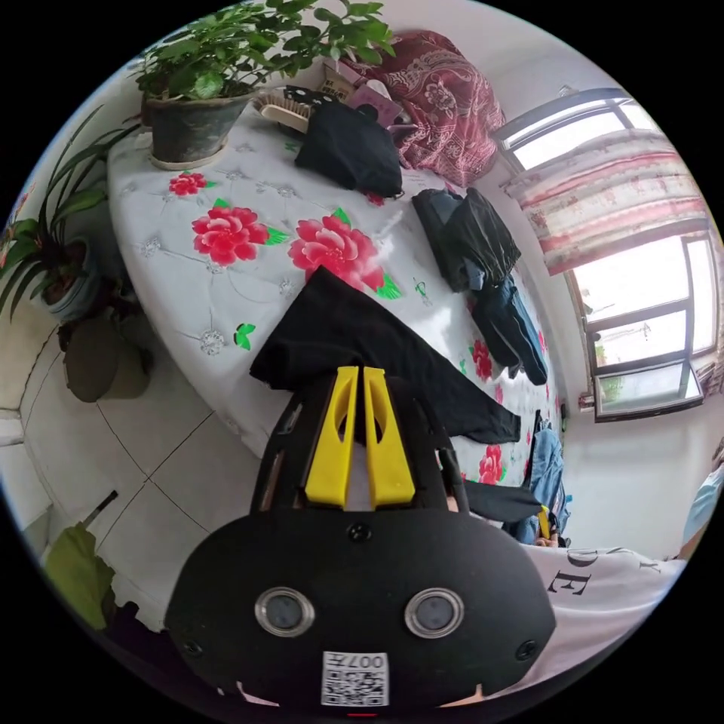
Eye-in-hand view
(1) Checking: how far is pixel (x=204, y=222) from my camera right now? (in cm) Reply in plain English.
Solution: It's about 22.6 cm away.
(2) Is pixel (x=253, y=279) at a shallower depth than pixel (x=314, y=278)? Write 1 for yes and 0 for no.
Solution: 1
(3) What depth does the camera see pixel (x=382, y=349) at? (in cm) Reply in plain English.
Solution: 37.6 cm.
